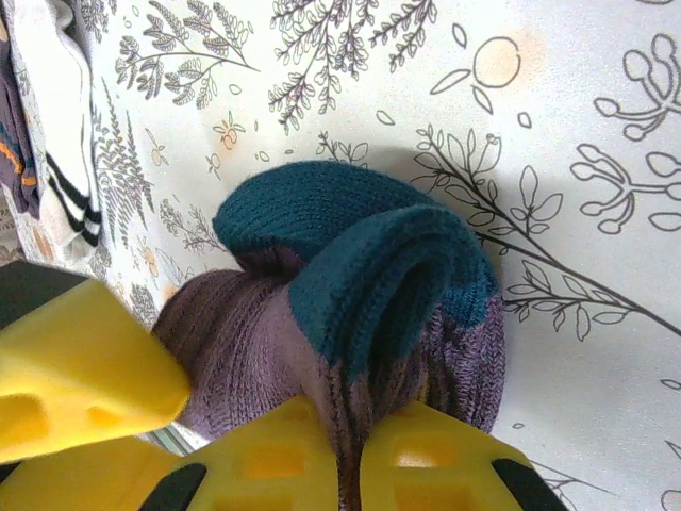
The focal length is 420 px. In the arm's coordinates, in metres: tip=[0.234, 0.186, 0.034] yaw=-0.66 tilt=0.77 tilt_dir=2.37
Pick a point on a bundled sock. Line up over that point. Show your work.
Bundled sock: at (360, 308)
Going straight down, the gripper lands at: (418, 359)
Offset right in the image: about 0.012 m, after correcting for the viewing angle (in raw pixels, the point is left of the landing spot)
Offset up in the image: about 0.035 m
Image right, in the arm's axes = (cos(yaw), sin(yaw)) = (cos(-0.66), sin(-0.66)) = (0.790, -0.613)
Image up, in the arm's axes = (-sin(yaw), cos(yaw)) = (0.613, 0.790)
Move = offset right * image right + offset up * image up = 0.012 * (0.790, -0.613) + 0.035 * (0.613, 0.790) = (0.031, 0.020) m
Goal = tip + move = (0.234, 0.186) + (0.031, 0.020) = (0.265, 0.206) m
Length of the move = sqrt(0.031^2 + 0.020^2) = 0.037 m
Lined up before moving (within 0.02 m)? 0.037 >= 0.02, so no
